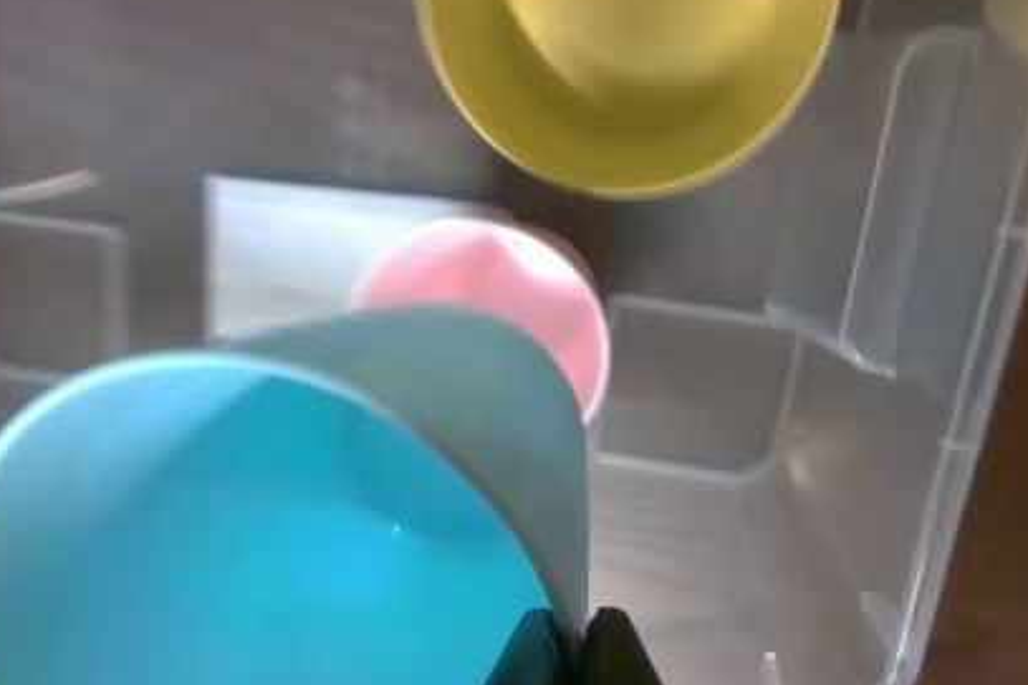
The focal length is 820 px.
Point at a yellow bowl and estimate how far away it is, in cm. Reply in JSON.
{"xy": [627, 39], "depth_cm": 28.6}
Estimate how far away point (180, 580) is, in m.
0.13
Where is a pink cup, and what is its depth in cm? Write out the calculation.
Pixel: (481, 264)
Endpoints: (399, 245), (609, 349)
Apparent size = √((609 − 399)² + (349 − 245)²) = 234 px
Physical size ≈ 8.4 cm
Depth = focal length × physical size / apparent size = 820 × 8.4 / 234 = 29.4 cm
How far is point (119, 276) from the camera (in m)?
0.34
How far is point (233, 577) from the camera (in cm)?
14.2
